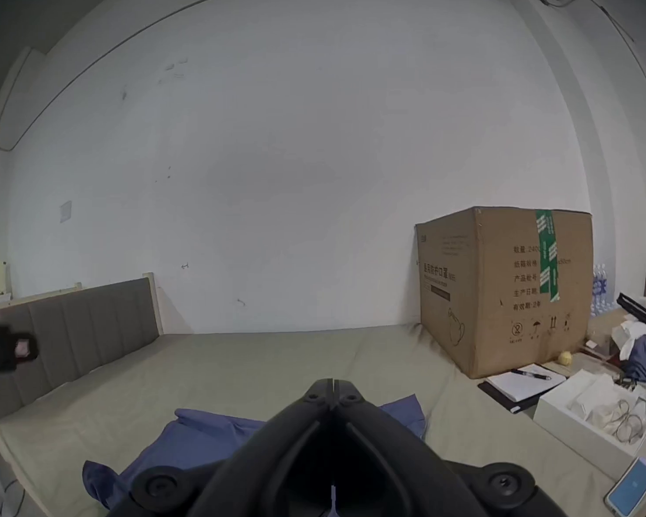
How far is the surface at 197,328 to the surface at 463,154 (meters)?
1.8 meters
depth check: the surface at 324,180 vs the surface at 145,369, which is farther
the surface at 324,180
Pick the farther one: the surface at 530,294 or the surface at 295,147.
the surface at 295,147
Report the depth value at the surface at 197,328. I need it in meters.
1.3 meters
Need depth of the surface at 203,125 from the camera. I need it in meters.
1.3 meters
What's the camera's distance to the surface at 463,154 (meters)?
1.2 meters
